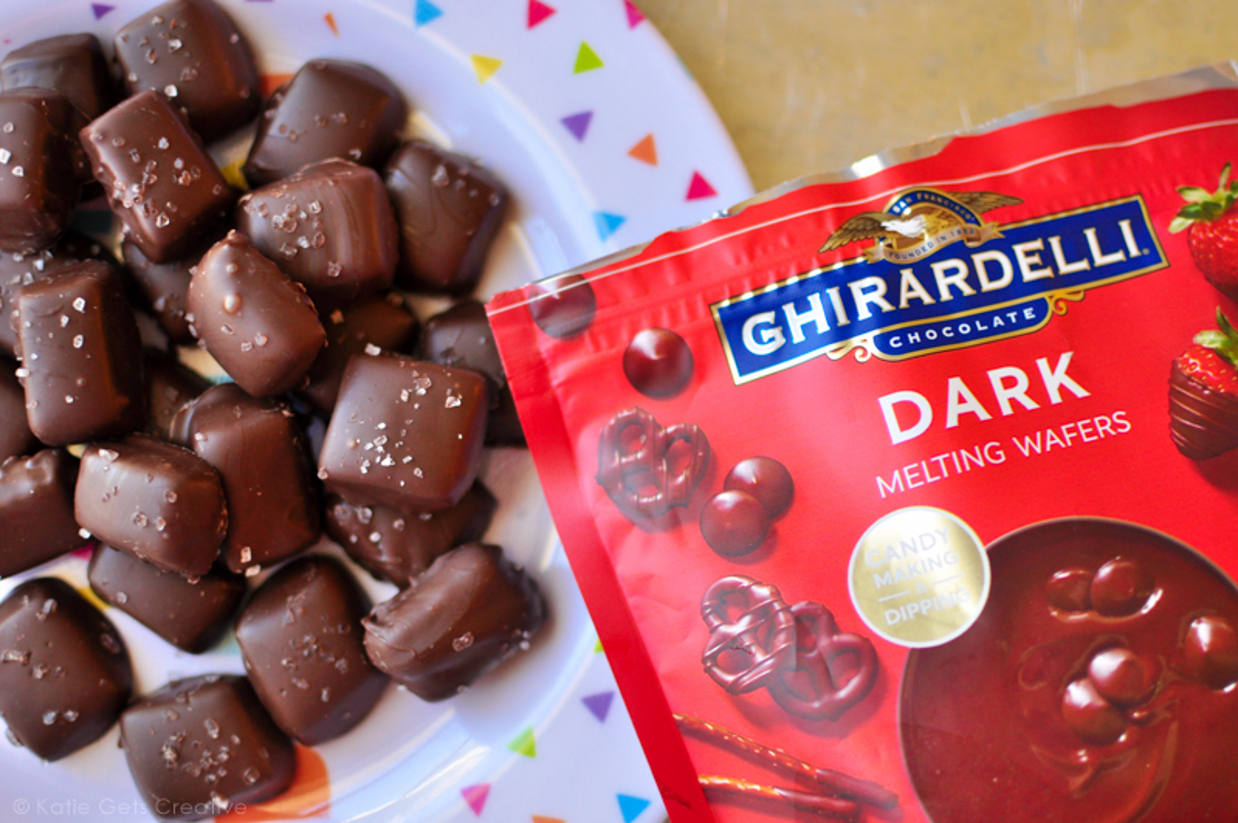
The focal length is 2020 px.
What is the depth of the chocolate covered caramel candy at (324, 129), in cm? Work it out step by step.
Edges: (258, 123), (404, 123)
True span ~ 3.1 cm
Span in the image = 404 - 258 = 146 px
Distance from the camera = focal length * true span / span in the image = 2020 * 3.1 / 146 = 42.9 cm
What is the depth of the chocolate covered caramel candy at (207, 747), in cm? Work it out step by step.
Edges: (120, 744), (293, 745)
True span ~ 3.6 cm
Span in the image = sqrt((293 - 120)**2 + (745 - 744)**2) = 173 px
Distance from the camera = focal length * true span / span in the image = 2020 * 3.6 / 173 = 42.0 cm
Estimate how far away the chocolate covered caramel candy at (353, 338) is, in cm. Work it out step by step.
Edges: (299, 393), (409, 307)
True span ~ 3.0 cm
Span in the image = sqrt((409 - 299)**2 + (393 - 307)**2) = 140 px
Distance from the camera = focal length * true span / span in the image = 2020 * 3.0 / 140 = 43.3 cm
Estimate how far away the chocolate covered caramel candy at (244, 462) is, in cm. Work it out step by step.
Edges: (212, 386), (289, 556)
True span ~ 3.9 cm
Span in the image = sqrt((289 - 212)**2 + (556 - 386)**2) = 187 px
Distance from the camera = focal length * true span / span in the image = 2020 * 3.9 / 187 = 42.1 cm
